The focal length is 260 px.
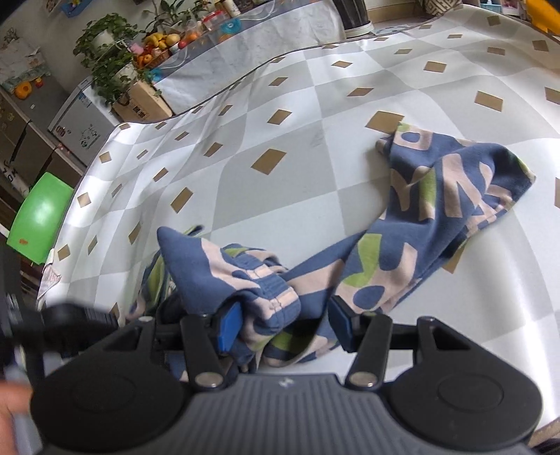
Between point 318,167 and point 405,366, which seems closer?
point 405,366

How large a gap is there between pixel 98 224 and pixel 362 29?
170.0 cm

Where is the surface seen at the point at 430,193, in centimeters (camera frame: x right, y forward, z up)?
(12.2, 19.4, 4.1)

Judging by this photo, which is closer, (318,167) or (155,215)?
(318,167)

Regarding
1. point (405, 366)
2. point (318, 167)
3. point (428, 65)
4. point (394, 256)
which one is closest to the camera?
point (405, 366)

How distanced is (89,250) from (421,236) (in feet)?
2.256

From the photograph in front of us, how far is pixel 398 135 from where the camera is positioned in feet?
0.845

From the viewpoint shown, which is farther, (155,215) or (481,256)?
(155,215)

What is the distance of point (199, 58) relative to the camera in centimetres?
124.9

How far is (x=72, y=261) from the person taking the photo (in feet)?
1.769

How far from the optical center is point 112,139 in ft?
2.535

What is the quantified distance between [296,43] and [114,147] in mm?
1181

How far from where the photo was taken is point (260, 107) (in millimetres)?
547

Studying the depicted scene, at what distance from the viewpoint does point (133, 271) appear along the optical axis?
16.03 inches

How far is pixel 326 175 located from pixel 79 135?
79.42 inches

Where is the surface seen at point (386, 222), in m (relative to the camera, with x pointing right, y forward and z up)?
(0.084, 0.208, 0.016)

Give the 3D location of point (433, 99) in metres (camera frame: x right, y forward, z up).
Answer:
(0.211, 0.289, 0.204)

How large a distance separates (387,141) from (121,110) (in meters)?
1.766

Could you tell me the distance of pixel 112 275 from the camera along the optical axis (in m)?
0.442

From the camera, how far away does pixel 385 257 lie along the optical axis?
7.22 inches

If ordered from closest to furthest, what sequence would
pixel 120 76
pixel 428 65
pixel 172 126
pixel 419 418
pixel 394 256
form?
pixel 419 418
pixel 394 256
pixel 428 65
pixel 172 126
pixel 120 76

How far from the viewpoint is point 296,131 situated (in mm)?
385

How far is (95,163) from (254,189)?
750 mm
